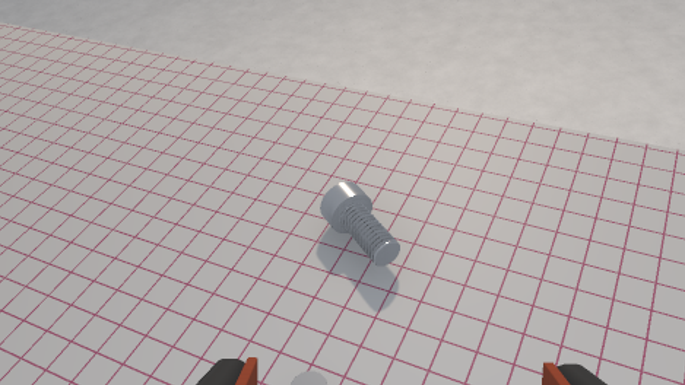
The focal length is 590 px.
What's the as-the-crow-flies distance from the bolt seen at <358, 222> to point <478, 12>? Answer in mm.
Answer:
Approx. 1724 millimeters.
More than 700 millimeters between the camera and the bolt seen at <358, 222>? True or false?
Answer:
False.
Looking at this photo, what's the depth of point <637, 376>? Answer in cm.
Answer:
Approx. 29.5 centimeters.
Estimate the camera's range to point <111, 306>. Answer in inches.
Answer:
Approx. 14.6 inches.
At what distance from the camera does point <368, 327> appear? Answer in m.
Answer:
Approx. 0.337 meters.
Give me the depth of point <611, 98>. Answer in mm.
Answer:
Approx. 1517 millimeters.
